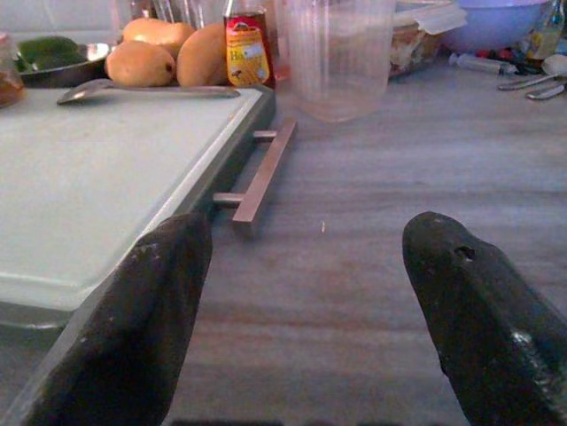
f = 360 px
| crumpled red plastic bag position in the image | Not in the image |
